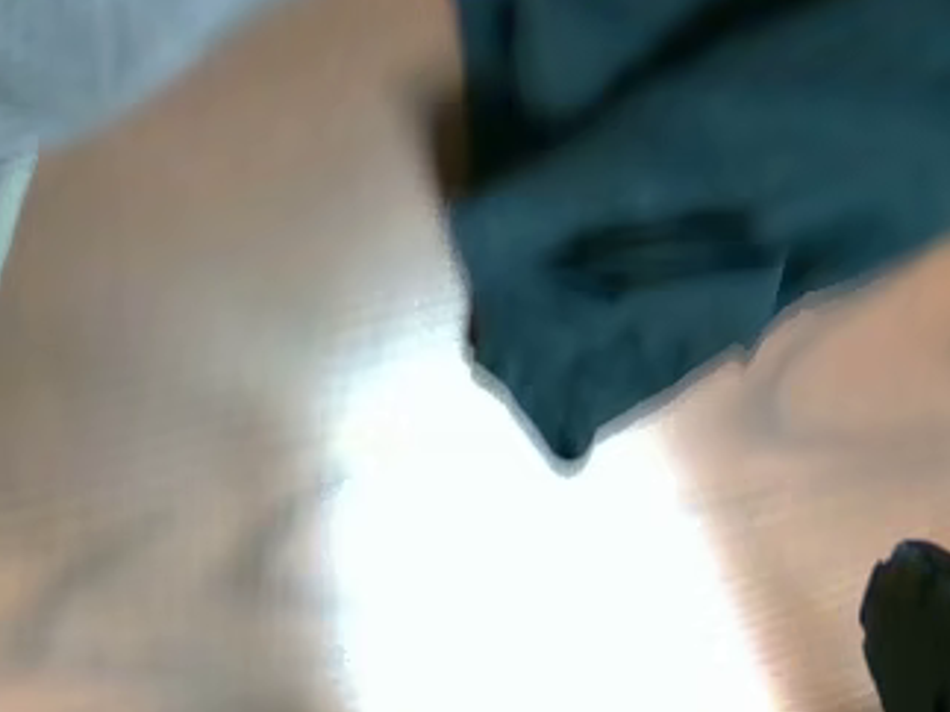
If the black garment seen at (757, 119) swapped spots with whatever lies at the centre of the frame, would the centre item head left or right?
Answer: Right
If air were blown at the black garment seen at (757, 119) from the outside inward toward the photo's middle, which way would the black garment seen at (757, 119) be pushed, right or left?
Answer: Left
